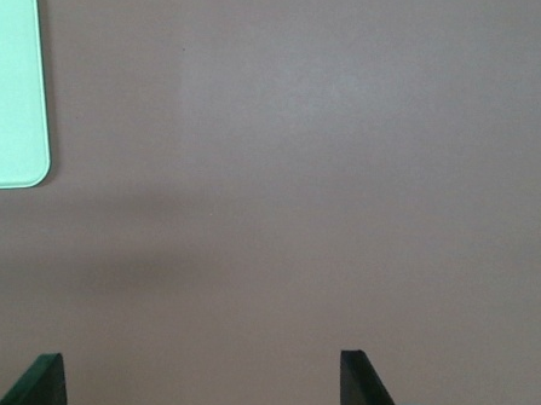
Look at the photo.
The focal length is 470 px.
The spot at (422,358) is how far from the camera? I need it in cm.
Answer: About 67.4 cm
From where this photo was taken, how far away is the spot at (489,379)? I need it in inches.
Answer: About 27.1 in
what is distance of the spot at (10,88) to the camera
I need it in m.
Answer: About 0.567 m
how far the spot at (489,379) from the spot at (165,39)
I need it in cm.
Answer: About 64.3 cm
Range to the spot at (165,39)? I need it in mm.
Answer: About 578 mm
